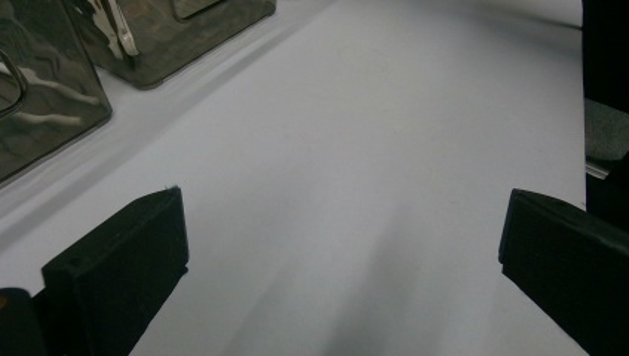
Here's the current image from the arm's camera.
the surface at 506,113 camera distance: 9.1 in.
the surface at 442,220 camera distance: 6.5 in.
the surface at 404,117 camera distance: 8.4 in.
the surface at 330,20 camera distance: 11.3 in.
